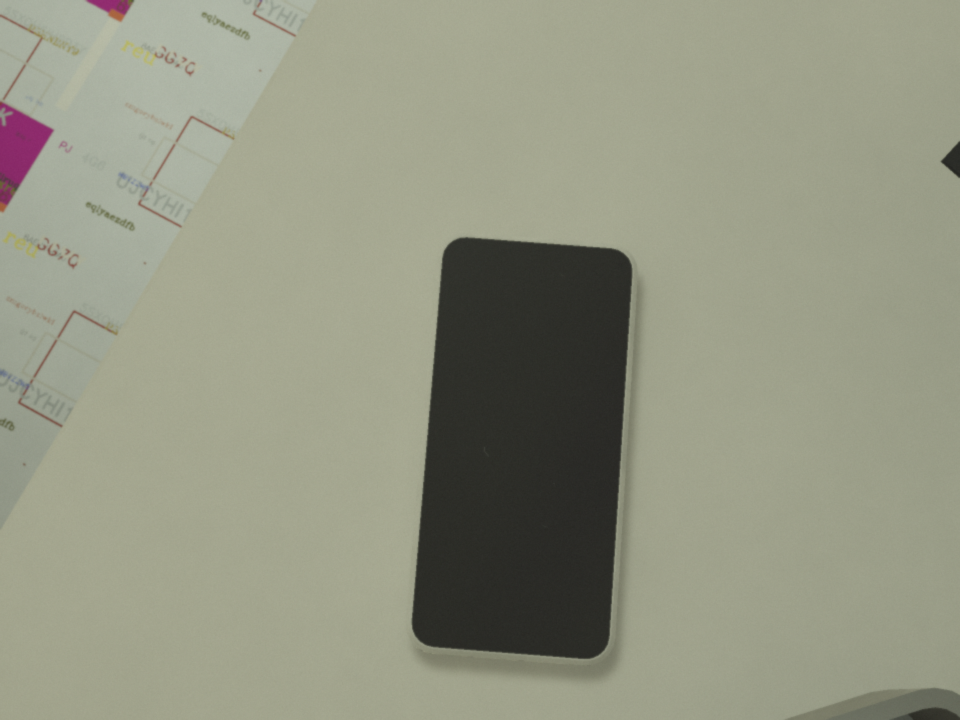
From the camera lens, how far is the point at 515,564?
23.29 inches

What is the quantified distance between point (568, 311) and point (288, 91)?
0.423ft

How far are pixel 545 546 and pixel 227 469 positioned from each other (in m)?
0.112

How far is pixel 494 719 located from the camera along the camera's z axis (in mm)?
590

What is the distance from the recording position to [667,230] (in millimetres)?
623

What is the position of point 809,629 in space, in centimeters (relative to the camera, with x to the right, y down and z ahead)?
(11.1, 9.1, 59.6)

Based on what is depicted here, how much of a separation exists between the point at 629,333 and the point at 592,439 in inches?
1.54

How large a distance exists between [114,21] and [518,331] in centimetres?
82.7

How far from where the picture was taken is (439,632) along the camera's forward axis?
58.7 centimetres

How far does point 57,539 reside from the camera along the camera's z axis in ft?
1.972

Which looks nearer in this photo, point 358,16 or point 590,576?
point 590,576

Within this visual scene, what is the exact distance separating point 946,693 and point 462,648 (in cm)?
15.6

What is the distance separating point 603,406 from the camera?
1.975ft

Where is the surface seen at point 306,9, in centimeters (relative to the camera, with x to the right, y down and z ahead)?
(-13.2, -26.6, 134.3)

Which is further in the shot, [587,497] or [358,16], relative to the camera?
[358,16]

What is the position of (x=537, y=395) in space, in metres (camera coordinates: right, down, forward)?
(0.020, 0.012, 0.603)

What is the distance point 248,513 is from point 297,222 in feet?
0.341

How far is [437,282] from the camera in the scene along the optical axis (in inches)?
24.05

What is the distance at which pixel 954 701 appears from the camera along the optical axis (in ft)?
1.734

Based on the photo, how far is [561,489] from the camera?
1.957 feet

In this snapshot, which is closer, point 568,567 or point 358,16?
point 568,567
